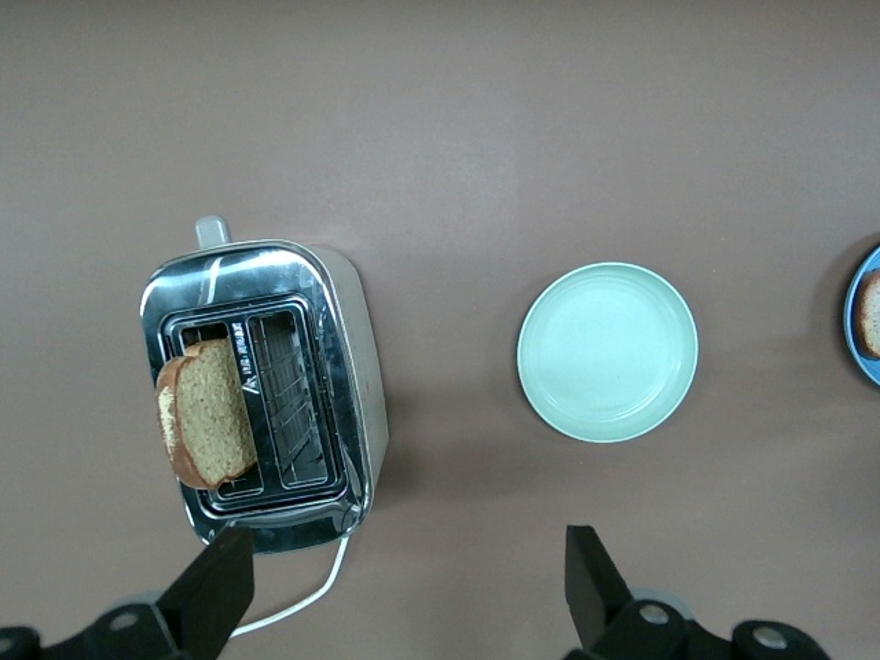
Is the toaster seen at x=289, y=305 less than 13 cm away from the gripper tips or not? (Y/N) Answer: N
